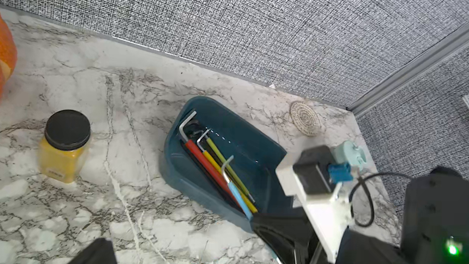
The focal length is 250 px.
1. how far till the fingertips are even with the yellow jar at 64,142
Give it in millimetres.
163 millimetres
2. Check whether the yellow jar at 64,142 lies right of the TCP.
No
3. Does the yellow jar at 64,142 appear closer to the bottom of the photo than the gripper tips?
No
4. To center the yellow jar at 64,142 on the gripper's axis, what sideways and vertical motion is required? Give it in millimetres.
Left: 177 millimetres, then down: 68 millimetres
